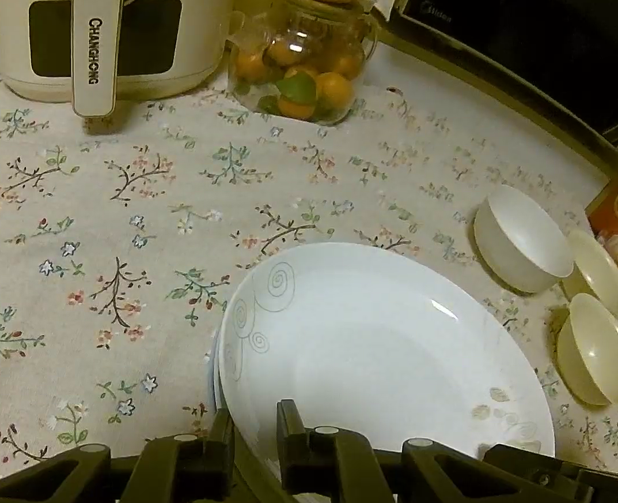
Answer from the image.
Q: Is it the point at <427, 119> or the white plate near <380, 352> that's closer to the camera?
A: white plate near <380, 352>
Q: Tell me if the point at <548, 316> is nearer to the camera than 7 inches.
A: No
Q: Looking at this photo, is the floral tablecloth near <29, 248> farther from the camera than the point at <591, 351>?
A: No
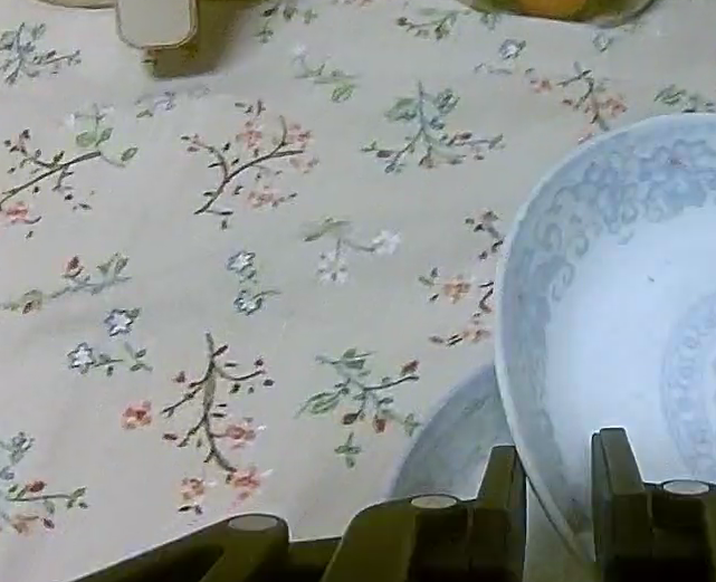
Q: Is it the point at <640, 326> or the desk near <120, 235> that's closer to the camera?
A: point at <640, 326>
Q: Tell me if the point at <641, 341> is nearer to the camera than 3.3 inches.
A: No
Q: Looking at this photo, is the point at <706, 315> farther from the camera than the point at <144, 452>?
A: No
